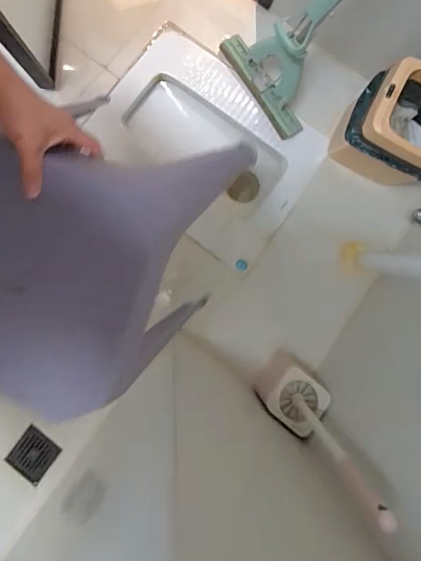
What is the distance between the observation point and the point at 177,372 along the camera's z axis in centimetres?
124.1

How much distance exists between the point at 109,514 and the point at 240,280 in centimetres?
60.4

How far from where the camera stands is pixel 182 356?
4.097 feet

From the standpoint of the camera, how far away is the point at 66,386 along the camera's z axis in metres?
0.53

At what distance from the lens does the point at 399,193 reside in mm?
1087

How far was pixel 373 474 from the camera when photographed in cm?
84.2

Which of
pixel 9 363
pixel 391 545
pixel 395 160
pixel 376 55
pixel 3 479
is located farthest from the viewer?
pixel 3 479

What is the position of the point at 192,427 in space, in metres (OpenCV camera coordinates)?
(-0.053, 0.334, 1.211)

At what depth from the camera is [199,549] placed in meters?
1.06

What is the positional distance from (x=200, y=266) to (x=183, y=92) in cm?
49.0

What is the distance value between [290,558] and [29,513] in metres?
0.59

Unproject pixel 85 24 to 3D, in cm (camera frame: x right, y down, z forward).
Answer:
(-35.6, -72.8, 100.3)

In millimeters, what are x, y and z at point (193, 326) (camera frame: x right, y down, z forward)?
(-49, 88, 1140)

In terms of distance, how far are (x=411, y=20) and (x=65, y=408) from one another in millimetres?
1095

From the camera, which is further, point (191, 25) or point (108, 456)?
point (108, 456)

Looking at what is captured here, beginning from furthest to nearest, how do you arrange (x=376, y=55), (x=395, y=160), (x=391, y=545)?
(x=376, y=55) → (x=395, y=160) → (x=391, y=545)

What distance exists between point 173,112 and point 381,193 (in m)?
0.60

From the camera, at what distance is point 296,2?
97.2cm

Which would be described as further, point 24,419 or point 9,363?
point 24,419

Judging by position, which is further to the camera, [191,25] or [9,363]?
[191,25]

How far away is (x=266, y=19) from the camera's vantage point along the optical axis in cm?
104.2

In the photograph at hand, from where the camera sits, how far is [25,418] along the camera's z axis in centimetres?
116.1

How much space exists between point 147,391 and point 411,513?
661 millimetres
